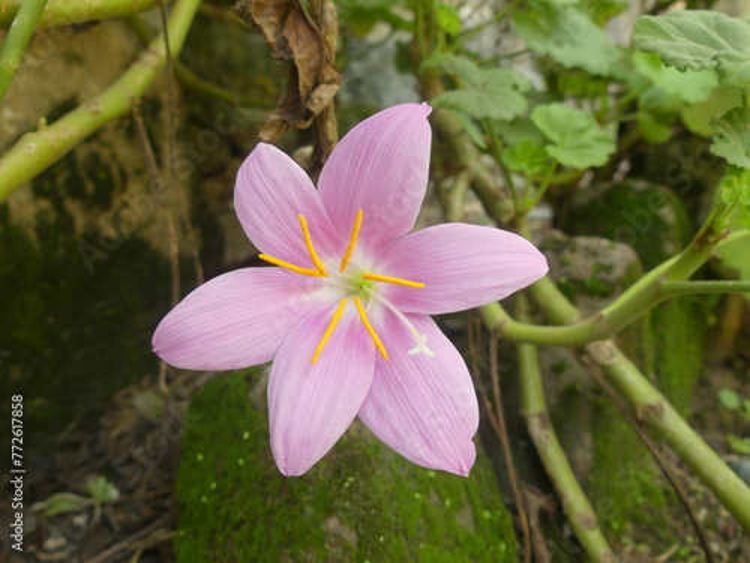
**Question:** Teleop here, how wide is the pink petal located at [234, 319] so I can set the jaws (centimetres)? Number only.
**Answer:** 1.8

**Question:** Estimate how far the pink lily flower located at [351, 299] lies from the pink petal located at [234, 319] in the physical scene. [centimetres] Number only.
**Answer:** 2.4

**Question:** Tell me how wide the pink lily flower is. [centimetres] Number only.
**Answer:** 6.8

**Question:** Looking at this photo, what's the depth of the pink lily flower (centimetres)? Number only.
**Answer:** 19.4

